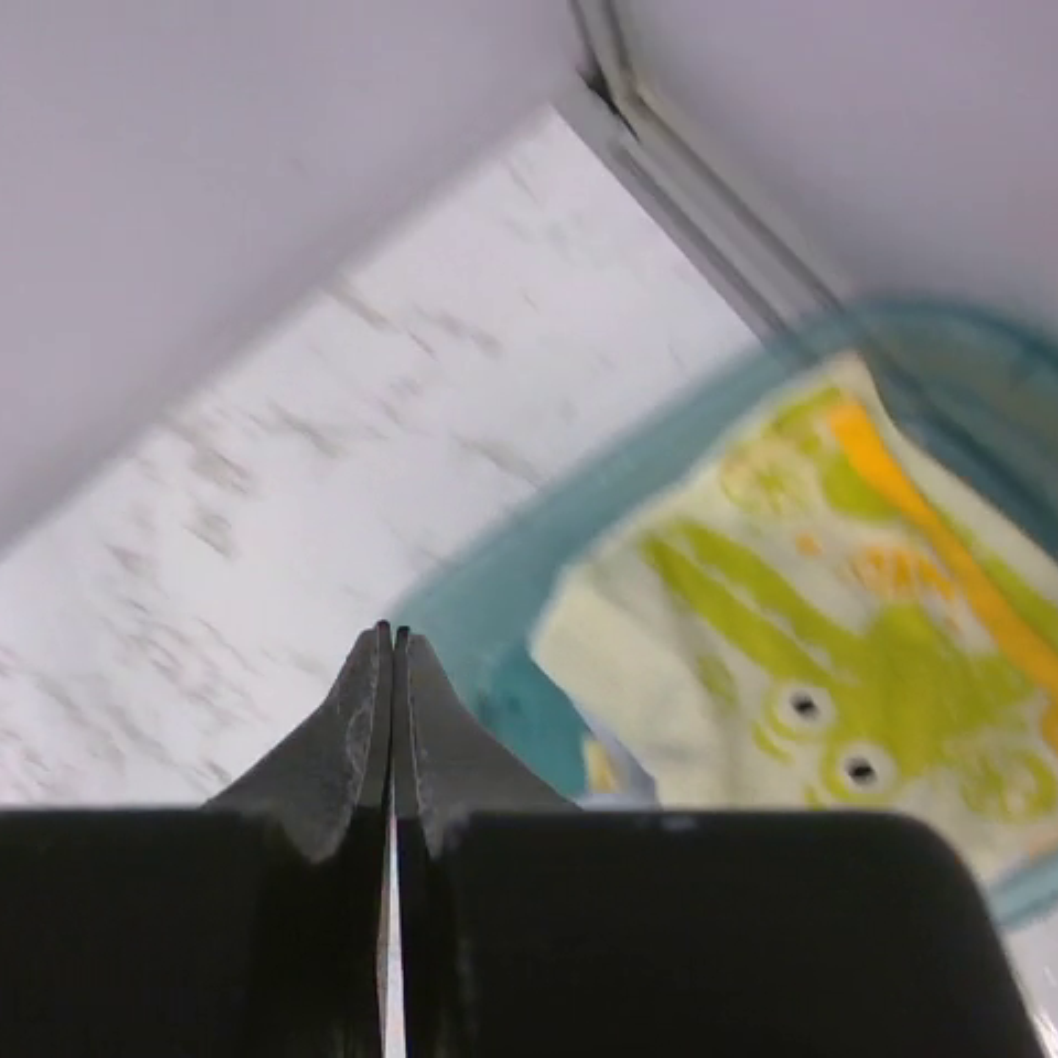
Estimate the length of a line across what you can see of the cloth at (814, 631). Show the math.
Actual size ≈ 21.8 cm
Endpoints: (681, 481), (1019, 862)
Apparent size = sqrt((1019 - 681)^2 + (862 - 481)^2) = 509 px
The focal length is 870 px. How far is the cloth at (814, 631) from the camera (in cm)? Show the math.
Depth = focal length * actual size / apparent size = 870 * 21.8 / 509 = 37.3 cm
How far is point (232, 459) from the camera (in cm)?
64.5
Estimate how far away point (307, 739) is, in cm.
9.7
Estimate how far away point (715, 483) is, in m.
0.451
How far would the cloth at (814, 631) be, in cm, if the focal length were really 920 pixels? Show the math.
Depth = focal length * actual size / apparent size = 920 * 21.8 / 509 = 39.4 cm
